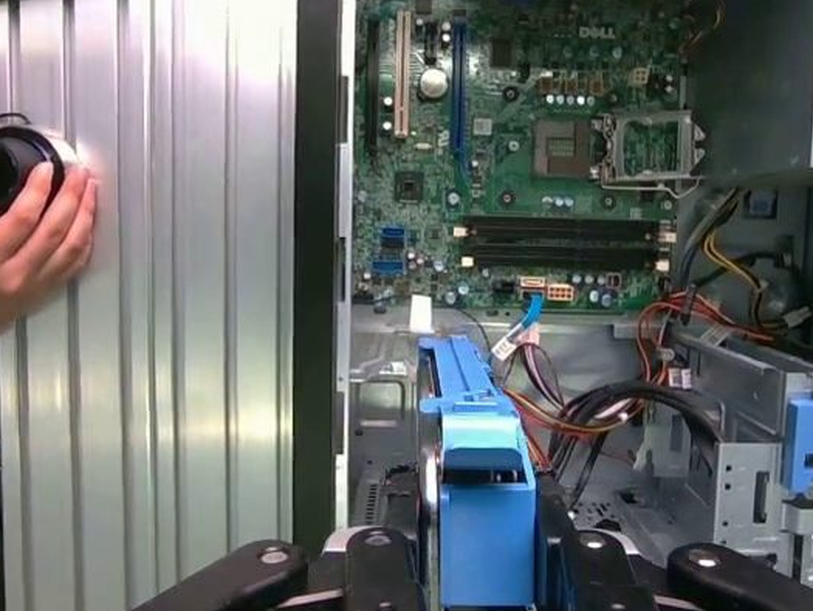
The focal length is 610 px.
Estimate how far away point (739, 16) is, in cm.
38.1
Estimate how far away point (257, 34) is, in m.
0.453
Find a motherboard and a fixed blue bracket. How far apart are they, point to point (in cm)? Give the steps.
Motherboard: pixel (524, 138), depth ≈ 44.5 cm
Fixed blue bracket: pixel (488, 479), depth ≈ 13.7 cm
Offset across the image ≈ 15.3 cm
Depth offset = 44.5 - 13.7 = 30.8 cm
Distance = √(offset across the image² + depth offset²) = √(15.3² + 30.8²) = 34.4 cm
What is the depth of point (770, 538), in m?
0.320
